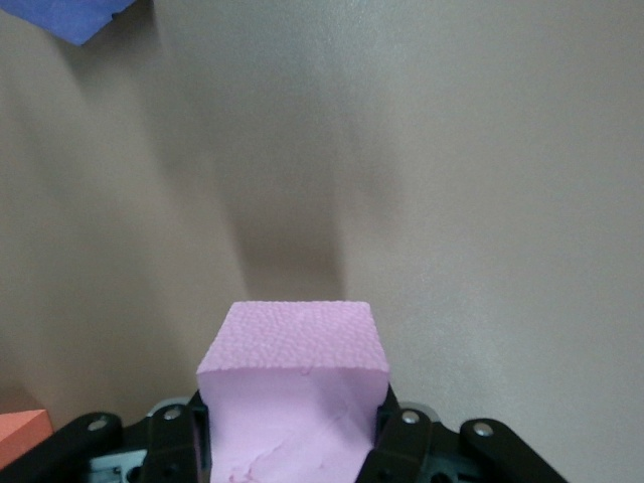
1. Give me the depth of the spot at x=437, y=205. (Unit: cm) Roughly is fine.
23 centimeters
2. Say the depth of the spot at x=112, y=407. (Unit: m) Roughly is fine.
0.29 meters
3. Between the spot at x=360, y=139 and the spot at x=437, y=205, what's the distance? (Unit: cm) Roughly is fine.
6 centimeters
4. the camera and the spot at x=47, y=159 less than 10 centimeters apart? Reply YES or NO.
NO
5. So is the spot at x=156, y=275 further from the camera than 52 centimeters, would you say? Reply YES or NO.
NO
